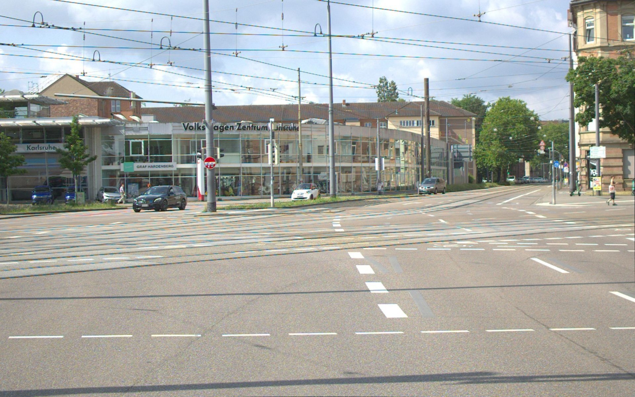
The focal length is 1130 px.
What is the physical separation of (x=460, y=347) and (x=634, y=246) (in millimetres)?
15605

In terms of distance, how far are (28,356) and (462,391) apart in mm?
4065

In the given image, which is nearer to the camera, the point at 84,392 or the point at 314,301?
the point at 84,392

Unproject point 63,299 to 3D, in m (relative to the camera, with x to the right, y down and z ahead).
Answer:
(-3.37, 1.40, 15.17)

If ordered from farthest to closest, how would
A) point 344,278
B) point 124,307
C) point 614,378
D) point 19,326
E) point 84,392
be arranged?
point 344,278 > point 124,307 > point 19,326 > point 614,378 > point 84,392

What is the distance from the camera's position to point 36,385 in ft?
28.5

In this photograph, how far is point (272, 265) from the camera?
67.2 feet

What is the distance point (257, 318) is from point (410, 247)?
38.7 feet

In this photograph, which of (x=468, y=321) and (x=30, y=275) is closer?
(x=468, y=321)

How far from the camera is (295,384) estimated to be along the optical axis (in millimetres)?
8826

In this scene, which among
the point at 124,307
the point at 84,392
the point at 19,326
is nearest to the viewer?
the point at 84,392

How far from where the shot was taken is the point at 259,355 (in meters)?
10.5

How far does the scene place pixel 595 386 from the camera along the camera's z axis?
897cm

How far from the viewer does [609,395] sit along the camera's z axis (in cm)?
849

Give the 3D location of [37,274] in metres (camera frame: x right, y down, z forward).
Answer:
(-4.63, 1.32, 18.84)

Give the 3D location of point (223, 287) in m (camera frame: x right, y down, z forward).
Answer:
(-1.37, 1.38, 16.87)

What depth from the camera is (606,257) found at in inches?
892

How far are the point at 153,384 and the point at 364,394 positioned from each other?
1.66 meters

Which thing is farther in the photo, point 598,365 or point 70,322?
point 70,322

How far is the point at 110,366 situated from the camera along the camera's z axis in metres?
9.73

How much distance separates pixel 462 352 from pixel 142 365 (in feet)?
9.80

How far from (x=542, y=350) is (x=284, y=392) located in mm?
3191

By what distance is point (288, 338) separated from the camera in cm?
1158
